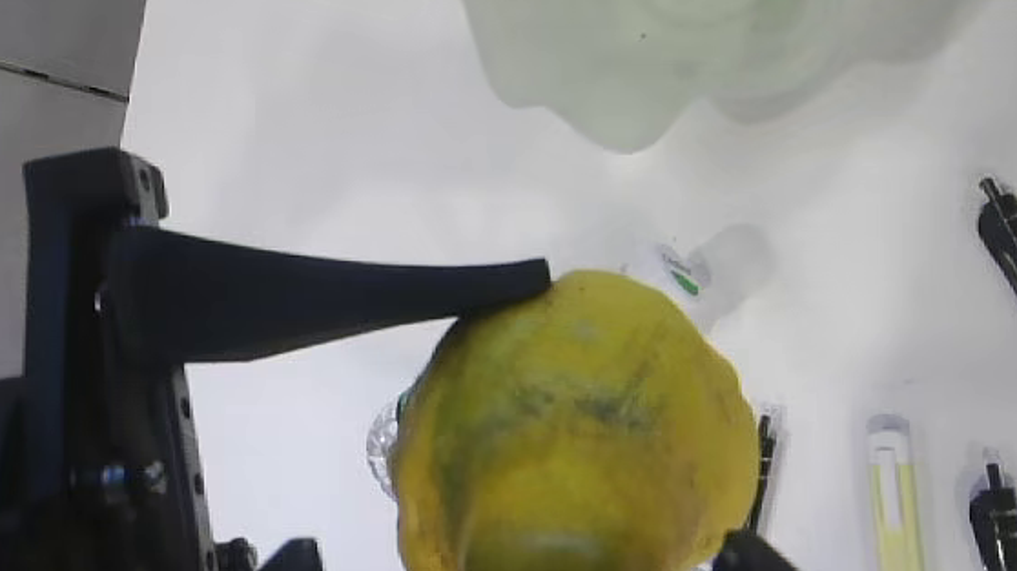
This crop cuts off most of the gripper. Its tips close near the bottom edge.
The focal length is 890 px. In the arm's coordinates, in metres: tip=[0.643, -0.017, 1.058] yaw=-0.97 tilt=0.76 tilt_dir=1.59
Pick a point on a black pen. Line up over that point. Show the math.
Black pen: at (1008, 234)
Going straight down, the gripper lands at: (949, 416)
Error right in the image ≈ 0.019 m
Error up in the image ≈ 0.066 m
Image right, in the arm's axes = (cos(yaw), sin(yaw)) = (cos(-0.97), sin(-0.97)) = (0.565, -0.825)
Image up, in the arm's axes = (-sin(yaw), cos(yaw)) = (0.825, 0.565)
Move = error right × image right + error up × image up = 0.019 × (0.565, -0.825) + 0.066 × (0.825, 0.565) = (0.065, 0.022) m
New position = tip + move = (0.643, -0.017) + (0.065, 0.022) = (0.708, 0.005) m
Distance to move = √(0.065² + 0.022²) = 0.069 m
Lined up before the move (within 0.02 m)? 0.069 ≥ 0.02, so no
